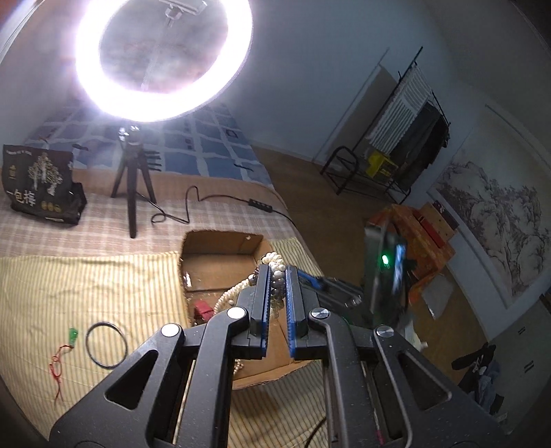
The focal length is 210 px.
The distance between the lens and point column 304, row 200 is 1.5 meters.
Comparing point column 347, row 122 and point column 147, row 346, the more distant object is point column 347, row 122.
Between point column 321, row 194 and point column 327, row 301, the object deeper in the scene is point column 321, row 194.
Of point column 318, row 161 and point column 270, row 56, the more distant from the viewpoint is point column 318, row 161.
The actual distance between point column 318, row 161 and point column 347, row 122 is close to 0.5 meters.
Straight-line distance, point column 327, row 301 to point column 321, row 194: 1.6 meters.
